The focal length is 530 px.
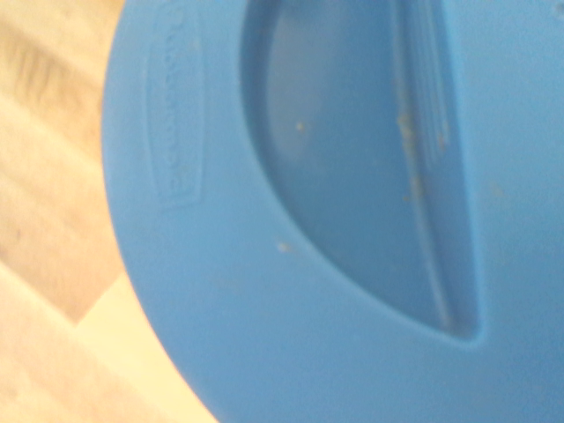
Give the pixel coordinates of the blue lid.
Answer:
[353, 221]

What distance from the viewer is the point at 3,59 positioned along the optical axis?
15.95 inches

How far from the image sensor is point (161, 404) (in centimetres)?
36.4

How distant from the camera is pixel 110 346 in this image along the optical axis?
1.226 ft

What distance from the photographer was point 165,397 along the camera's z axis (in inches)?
14.40

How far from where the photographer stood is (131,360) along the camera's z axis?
14.60 inches

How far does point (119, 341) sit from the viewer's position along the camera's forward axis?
1.226 ft

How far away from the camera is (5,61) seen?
0.405 metres

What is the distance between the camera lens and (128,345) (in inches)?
14.69
